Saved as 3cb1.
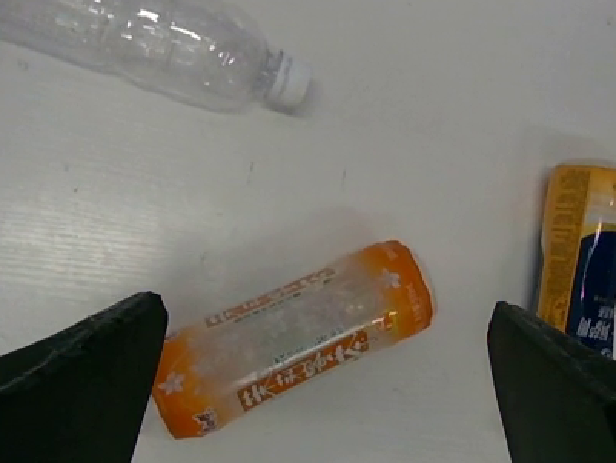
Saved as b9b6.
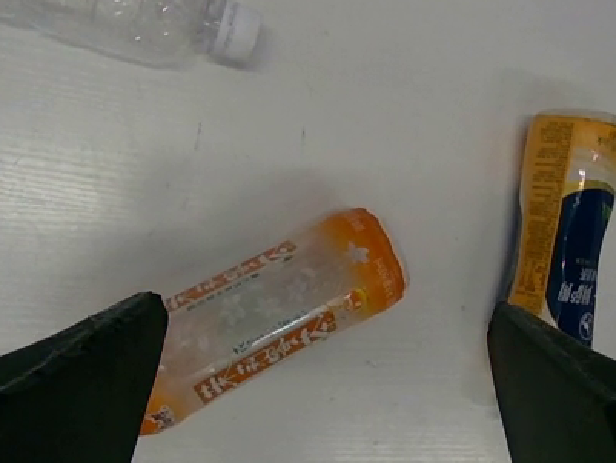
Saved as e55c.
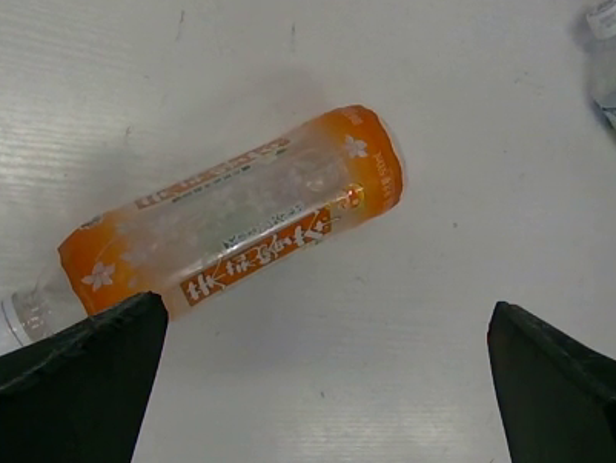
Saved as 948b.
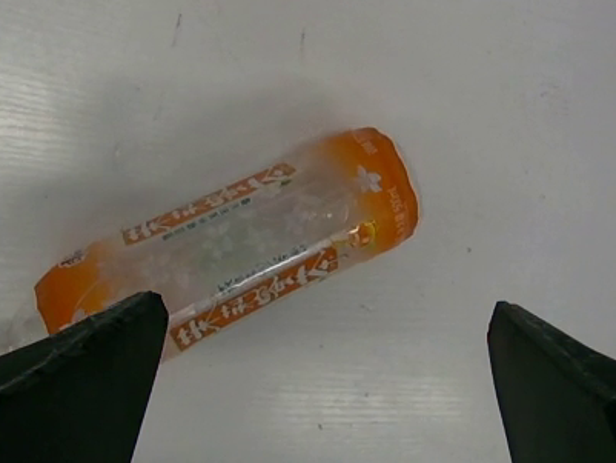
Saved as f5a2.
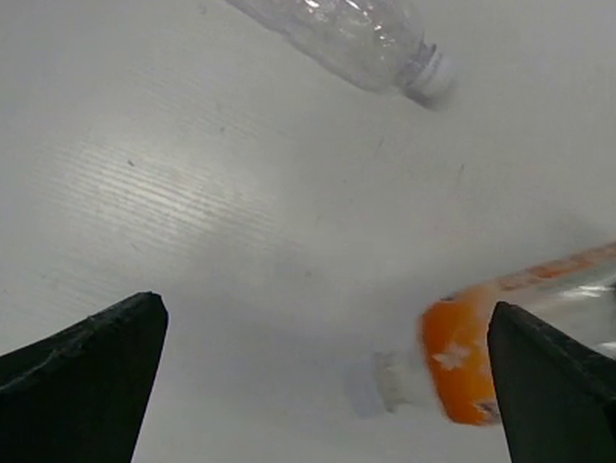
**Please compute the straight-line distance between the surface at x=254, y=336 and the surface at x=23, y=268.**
15.4 cm.

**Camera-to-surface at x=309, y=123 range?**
42.2 cm.

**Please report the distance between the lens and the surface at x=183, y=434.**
41.0 cm.

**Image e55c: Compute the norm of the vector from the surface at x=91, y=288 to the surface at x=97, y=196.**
7.1 cm.

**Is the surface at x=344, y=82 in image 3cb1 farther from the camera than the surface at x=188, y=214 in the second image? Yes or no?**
Yes.

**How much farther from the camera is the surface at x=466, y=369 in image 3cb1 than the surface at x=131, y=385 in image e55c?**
30.0 cm.

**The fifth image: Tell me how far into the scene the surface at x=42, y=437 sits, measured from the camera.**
9.3 cm.

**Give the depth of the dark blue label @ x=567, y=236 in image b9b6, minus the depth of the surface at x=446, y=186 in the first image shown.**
-6.7 cm.

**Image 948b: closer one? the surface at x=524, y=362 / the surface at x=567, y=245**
The surface at x=524, y=362.

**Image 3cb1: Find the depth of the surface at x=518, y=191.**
44.5 cm.

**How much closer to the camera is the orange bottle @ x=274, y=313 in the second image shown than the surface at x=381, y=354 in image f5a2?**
11.0 cm.

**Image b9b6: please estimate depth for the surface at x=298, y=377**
38.6 cm.

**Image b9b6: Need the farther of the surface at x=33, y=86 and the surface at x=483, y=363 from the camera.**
The surface at x=483, y=363.

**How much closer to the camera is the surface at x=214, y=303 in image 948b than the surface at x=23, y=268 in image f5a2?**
13.2 cm.

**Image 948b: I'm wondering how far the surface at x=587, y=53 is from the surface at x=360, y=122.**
16.5 cm.

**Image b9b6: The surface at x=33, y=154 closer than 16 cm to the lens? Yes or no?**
No.

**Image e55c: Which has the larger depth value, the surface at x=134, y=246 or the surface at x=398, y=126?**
The surface at x=398, y=126.

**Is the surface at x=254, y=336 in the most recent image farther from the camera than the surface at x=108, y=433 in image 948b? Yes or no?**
Yes.

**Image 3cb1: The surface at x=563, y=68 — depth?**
45.9 cm.

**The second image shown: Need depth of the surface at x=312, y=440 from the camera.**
39.1 cm.

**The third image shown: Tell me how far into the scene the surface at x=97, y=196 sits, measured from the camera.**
32.8 cm.

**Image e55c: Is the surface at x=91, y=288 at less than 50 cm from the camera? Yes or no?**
Yes.

